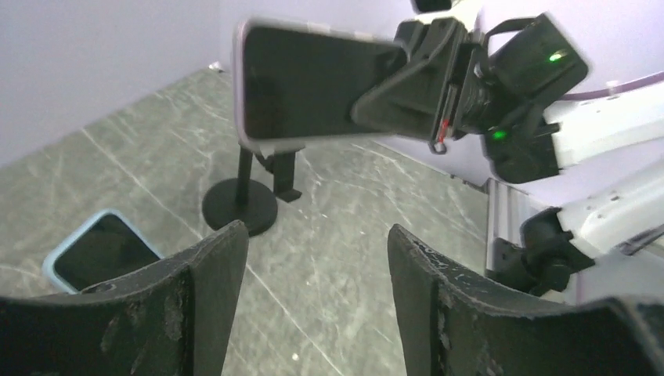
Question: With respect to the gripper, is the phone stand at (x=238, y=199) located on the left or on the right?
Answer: From what I can see, left.

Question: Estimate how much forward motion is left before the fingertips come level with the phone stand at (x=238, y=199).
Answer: Estimated 22.7 cm.

